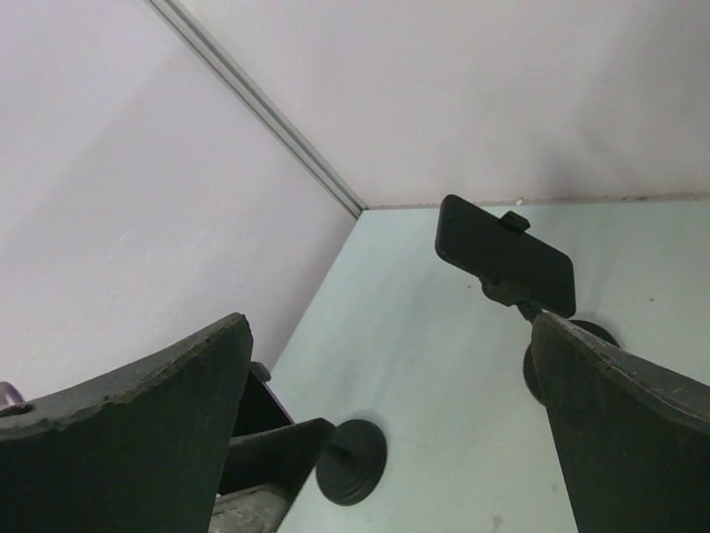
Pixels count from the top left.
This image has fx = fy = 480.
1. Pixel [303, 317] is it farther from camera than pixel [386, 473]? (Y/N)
Y.
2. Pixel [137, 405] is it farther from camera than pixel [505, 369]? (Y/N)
N.
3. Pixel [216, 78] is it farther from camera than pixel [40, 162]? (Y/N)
Y.
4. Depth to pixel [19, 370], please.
The depth is 68.2 cm.
